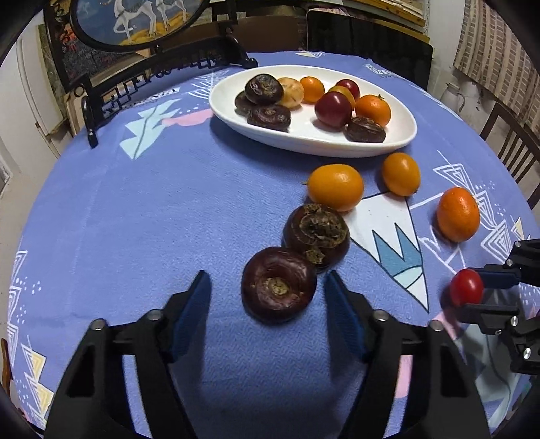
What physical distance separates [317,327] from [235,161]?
15.1cm

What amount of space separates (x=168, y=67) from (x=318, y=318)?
49.6 centimetres

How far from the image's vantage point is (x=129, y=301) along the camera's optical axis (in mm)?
114

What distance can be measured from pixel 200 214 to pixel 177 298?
0.079 metres

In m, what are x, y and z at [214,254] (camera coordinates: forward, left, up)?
(0.135, 0.035, -0.022)

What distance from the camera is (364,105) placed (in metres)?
0.187

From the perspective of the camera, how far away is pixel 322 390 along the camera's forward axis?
0.084 metres

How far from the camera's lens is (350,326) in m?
0.076

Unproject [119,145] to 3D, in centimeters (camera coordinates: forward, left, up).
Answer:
(22.9, 21.2, 11.0)

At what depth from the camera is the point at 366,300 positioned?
0.277ft

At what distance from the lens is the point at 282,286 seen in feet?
0.334

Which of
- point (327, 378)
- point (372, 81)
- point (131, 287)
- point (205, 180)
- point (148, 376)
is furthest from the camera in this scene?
point (372, 81)

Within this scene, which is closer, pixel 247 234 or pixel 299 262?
pixel 299 262

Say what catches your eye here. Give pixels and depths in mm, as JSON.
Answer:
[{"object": "patterned blue tablecloth", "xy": [141, 209], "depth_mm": 159}]

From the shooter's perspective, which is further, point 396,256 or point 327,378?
point 396,256

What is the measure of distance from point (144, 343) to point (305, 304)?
77mm

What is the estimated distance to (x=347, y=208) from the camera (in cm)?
13.6

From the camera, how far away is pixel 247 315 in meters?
0.112
